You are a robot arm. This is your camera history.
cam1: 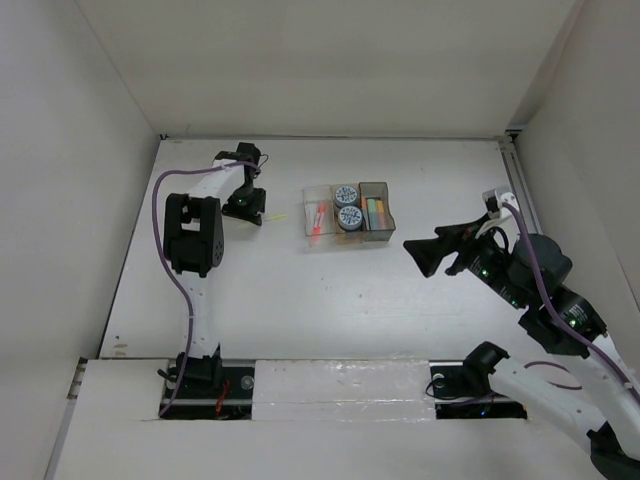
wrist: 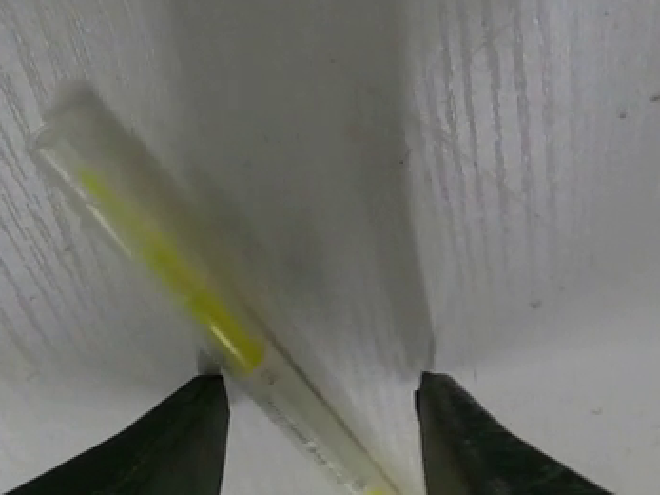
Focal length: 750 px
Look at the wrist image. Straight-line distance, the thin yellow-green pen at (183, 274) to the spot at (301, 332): 26 mm.
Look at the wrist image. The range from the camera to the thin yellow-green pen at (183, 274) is 129 mm.
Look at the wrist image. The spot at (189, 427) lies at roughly 116 mm from the camera.
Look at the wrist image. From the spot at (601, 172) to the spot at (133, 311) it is 85 mm.
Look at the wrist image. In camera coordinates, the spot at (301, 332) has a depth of 142 mm.
